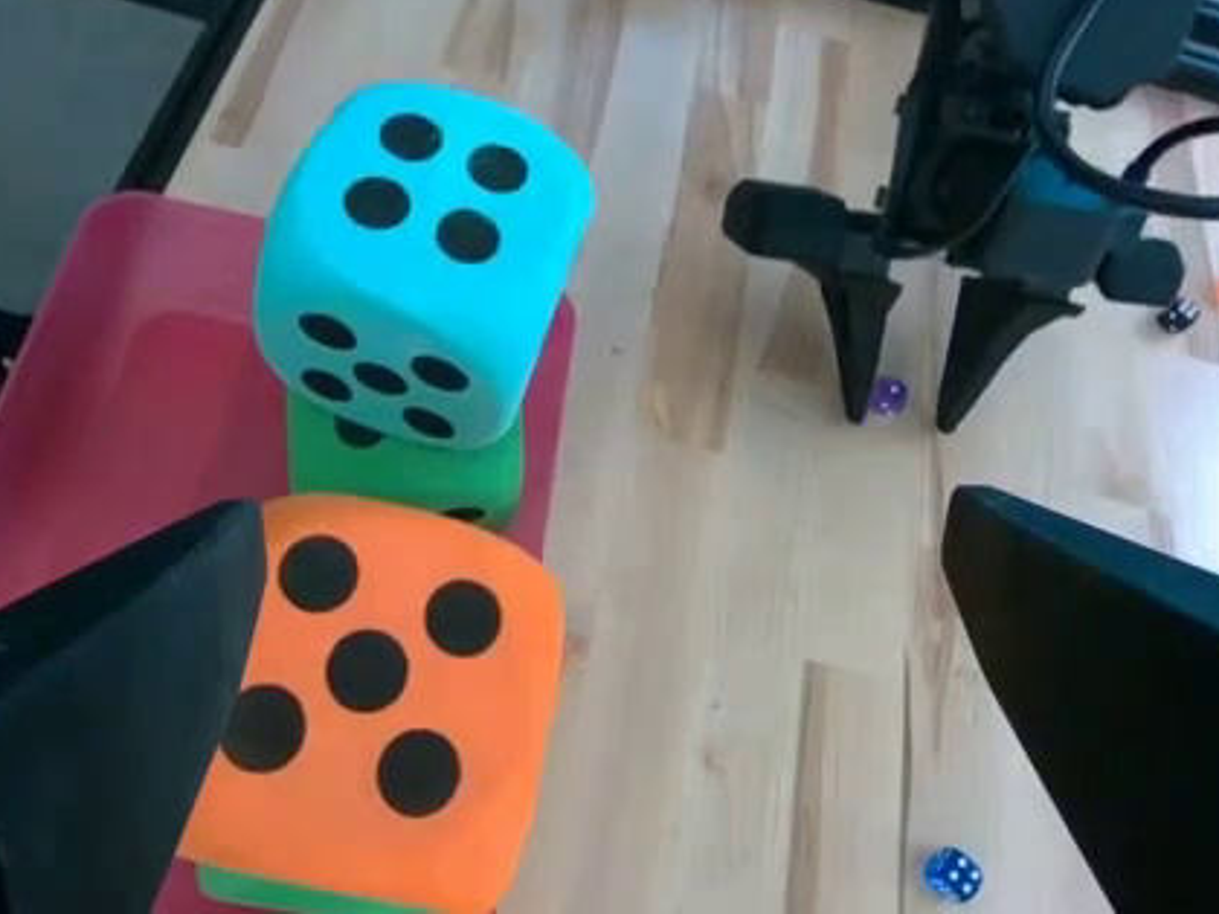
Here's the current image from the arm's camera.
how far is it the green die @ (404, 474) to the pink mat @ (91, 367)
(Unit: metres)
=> 0.150
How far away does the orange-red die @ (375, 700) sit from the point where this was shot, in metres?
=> 0.194
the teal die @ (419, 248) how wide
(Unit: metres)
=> 0.077
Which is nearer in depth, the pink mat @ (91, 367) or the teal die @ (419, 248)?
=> teal die
